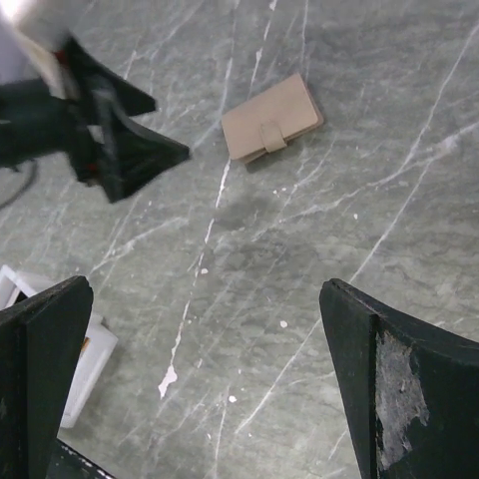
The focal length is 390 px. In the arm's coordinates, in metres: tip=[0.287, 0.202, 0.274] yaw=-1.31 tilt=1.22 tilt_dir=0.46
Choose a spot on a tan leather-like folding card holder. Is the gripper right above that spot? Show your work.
Tan leather-like folding card holder: pixel (259, 127)
Where the gripper would land: (346, 325)
Gap right in the picture ~ -0.071 m
Gap up in the picture ~ 0.221 m
Picture right, in the arm's axes = (cos(yaw), sin(yaw)) = (cos(-1.31), sin(-1.31)) = (0.258, -0.966)
Picture up, in the arm's axes = (-sin(yaw), cos(yaw)) = (0.966, 0.258)
Move = gap right * picture right + gap up * picture up = -0.071 * (0.258, -0.966) + 0.221 * (0.966, 0.258) = (0.195, 0.126) m
New position = tip + move = (0.287, 0.202) + (0.195, 0.126) = (0.482, 0.328) m
Distance to move = sqrt(0.195**2 + 0.126**2) = 0.232 m
Lined up (within 0.02 m)? 0.232 >= 0.02, so no
